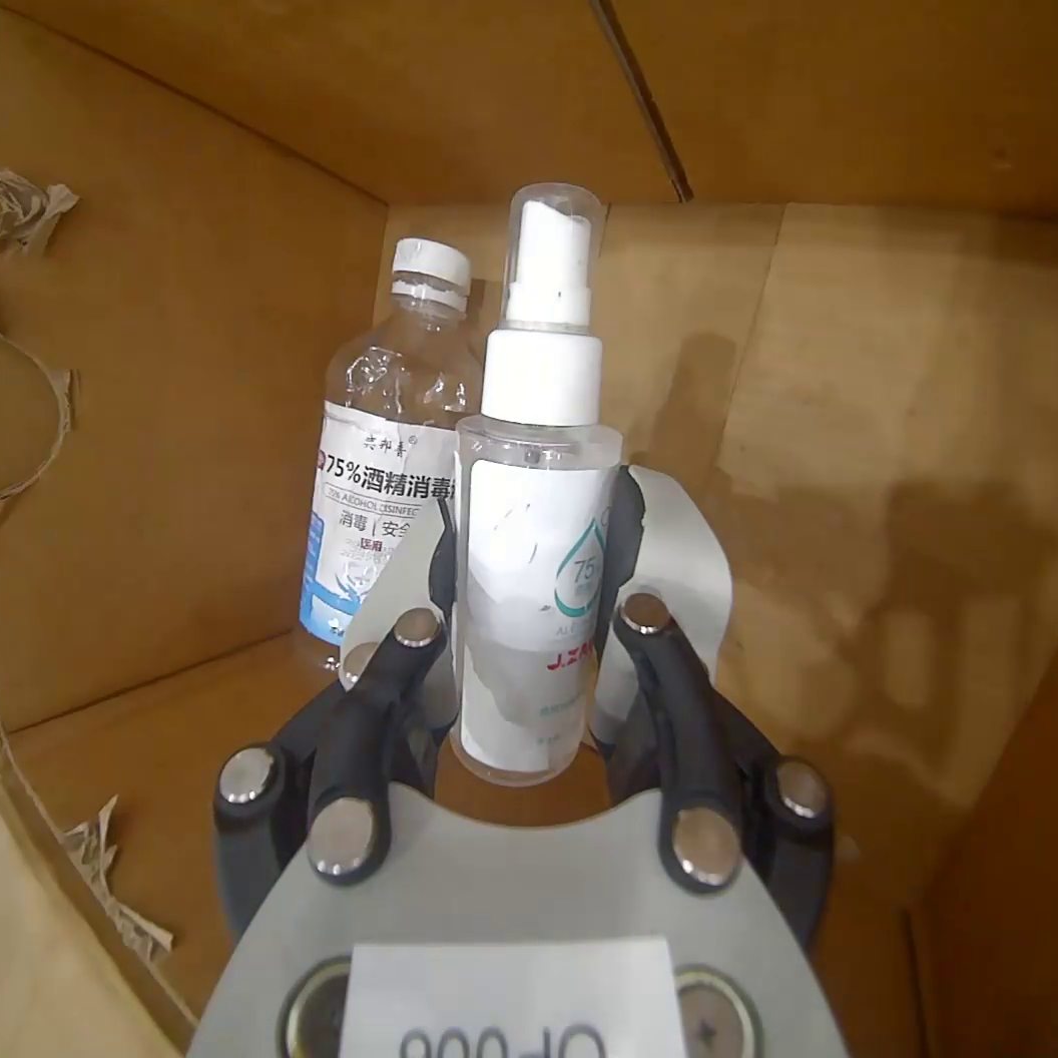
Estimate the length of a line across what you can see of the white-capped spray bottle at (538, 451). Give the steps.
True size ≈ 13.5 cm
Edge pixels: (532, 784), (544, 184)
Size in pixels = sqrt((544 - 532)^2 + (784 - 184)^2) = 600 px
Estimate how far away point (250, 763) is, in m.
0.070
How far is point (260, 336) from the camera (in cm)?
19.8
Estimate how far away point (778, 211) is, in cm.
15.0
